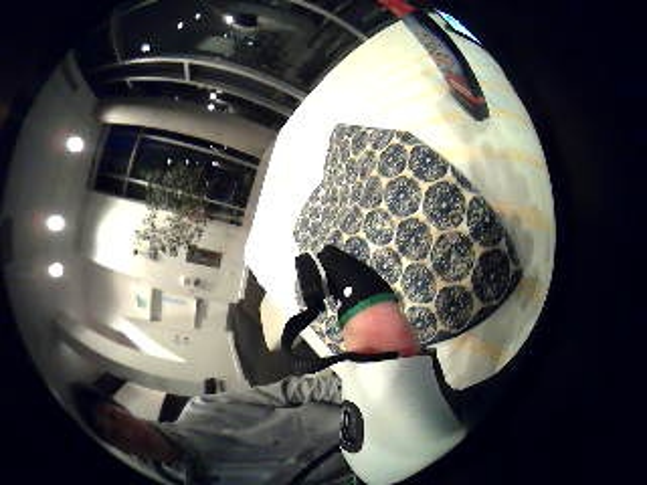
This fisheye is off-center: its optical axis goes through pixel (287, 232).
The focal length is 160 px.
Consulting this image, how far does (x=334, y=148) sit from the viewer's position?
10.69 inches
